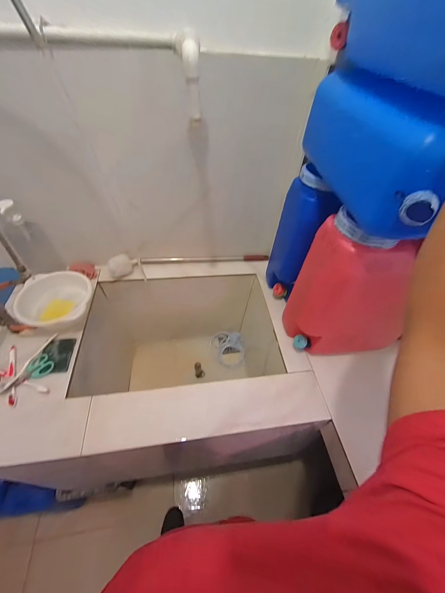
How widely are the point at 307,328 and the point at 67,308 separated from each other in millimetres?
723

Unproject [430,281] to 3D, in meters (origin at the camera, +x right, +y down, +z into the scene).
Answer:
(0.211, -0.015, 0.247)

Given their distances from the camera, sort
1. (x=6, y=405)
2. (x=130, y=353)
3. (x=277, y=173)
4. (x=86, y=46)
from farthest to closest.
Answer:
(x=130, y=353) → (x=277, y=173) → (x=6, y=405) → (x=86, y=46)

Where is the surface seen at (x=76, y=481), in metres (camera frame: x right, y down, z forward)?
(-0.528, 0.670, 0.891)

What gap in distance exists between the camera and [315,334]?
639mm

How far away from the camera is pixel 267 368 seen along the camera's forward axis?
852 mm

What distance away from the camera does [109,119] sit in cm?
64.2

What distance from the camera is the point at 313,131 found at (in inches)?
21.57

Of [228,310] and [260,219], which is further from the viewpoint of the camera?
[228,310]

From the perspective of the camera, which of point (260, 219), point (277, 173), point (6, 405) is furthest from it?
point (260, 219)

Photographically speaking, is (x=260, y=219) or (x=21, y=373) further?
(x=260, y=219)

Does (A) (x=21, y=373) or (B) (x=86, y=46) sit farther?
(A) (x=21, y=373)

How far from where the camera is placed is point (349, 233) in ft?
1.459

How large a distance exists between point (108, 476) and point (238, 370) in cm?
62.9

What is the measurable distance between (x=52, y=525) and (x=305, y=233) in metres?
1.591

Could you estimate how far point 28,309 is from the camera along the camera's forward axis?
731mm

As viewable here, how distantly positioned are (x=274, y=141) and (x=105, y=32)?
0.463 metres

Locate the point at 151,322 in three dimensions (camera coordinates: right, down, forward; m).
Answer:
(-0.307, 0.113, 1.057)

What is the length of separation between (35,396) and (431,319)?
2.626 ft

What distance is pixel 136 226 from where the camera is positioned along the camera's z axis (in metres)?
0.826

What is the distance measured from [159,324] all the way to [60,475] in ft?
2.080

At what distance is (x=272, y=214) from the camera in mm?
867

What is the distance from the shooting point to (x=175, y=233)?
851mm
